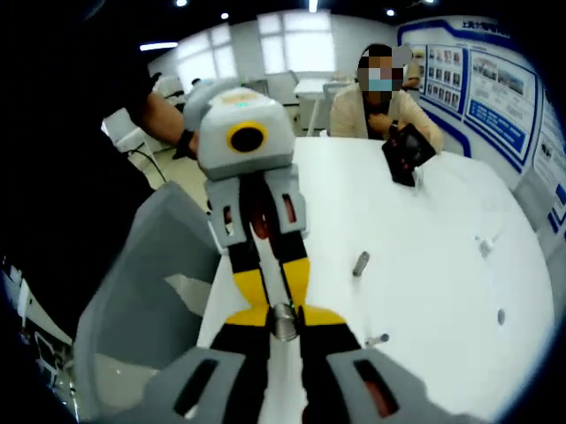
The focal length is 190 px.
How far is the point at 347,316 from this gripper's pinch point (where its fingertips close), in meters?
0.158

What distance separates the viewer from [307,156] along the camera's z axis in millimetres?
543

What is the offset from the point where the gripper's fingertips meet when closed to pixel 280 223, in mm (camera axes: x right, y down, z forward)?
(-8, -59, 15)

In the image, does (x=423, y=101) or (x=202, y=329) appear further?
(x=423, y=101)

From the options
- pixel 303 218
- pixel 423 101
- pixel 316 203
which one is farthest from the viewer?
pixel 423 101

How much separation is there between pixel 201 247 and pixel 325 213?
10.07 inches

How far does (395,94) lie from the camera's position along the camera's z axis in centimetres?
49.6

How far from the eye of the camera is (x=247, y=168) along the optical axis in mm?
142

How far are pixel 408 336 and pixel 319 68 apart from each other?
442.4 cm

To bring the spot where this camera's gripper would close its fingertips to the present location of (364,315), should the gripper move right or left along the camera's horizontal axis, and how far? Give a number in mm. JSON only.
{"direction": "right", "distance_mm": 111}

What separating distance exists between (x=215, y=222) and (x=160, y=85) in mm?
3305

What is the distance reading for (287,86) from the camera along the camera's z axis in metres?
3.368

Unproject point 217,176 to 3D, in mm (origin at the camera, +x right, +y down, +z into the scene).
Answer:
(-56, -35, 141)

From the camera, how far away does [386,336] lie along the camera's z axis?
15.7 cm

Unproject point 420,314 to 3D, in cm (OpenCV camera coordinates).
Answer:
(21.3, 15.0, 20.8)

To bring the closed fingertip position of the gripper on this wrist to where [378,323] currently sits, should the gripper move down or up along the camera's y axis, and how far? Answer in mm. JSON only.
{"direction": "down", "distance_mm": 91}

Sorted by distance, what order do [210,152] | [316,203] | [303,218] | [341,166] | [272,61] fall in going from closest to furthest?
[210,152] < [303,218] < [316,203] < [341,166] < [272,61]

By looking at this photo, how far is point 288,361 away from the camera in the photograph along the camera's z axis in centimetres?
19.6

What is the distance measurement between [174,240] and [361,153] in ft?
1.864

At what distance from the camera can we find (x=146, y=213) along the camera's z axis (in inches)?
9.15

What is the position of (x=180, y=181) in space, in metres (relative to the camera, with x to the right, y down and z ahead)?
(-1.425, -0.511, 2.203)

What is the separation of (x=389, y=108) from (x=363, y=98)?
119 mm

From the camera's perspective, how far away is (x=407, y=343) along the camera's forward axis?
0.183 meters

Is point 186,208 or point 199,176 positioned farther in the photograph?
point 199,176

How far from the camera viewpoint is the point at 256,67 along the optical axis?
3.047 metres

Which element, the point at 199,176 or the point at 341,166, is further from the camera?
the point at 199,176

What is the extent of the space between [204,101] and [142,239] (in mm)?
238
